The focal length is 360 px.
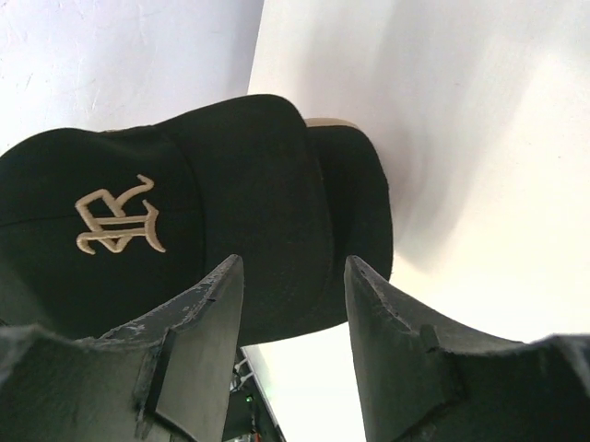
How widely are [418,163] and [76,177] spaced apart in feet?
0.732

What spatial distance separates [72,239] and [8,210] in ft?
0.107

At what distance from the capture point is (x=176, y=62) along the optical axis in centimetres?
52.3

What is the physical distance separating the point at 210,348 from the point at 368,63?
0.288 metres

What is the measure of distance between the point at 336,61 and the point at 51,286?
29.8 cm

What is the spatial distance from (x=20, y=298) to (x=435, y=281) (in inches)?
9.97

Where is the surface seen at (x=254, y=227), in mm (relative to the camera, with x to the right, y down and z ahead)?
(-24, 4, 201)

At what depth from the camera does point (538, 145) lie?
197mm

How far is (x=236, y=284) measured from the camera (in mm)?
127

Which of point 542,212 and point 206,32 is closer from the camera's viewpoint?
point 542,212

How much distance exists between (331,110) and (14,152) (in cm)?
25.8

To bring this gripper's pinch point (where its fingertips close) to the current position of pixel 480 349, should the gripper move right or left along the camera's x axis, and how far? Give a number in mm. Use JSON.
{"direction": "right", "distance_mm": 32}

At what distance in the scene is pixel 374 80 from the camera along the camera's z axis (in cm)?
30.3

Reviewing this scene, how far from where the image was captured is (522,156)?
0.672 feet

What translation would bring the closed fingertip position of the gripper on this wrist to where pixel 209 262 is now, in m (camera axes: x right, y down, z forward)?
(-0.047, 0.007, 0.051)

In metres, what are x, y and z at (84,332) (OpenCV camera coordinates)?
(-0.111, 0.058, 0.185)

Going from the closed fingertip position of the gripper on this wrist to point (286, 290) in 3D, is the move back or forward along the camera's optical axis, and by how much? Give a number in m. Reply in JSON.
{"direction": "forward", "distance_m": 0.055}

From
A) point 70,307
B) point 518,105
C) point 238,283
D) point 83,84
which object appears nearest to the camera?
point 238,283

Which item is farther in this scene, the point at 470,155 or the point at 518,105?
the point at 470,155

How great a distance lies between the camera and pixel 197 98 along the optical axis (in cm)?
56.6

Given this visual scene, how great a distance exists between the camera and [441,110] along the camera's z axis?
249 millimetres

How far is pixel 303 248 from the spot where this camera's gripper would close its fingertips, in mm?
52

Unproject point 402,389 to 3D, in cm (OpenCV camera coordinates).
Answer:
(2.1, 3.4, 7.2)

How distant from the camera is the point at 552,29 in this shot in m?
0.189

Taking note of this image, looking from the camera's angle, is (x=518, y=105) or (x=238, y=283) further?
(x=518, y=105)

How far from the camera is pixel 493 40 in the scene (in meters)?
0.216

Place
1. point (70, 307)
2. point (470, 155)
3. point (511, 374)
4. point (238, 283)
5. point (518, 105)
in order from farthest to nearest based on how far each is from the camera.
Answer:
point (470, 155) → point (518, 105) → point (70, 307) → point (238, 283) → point (511, 374)
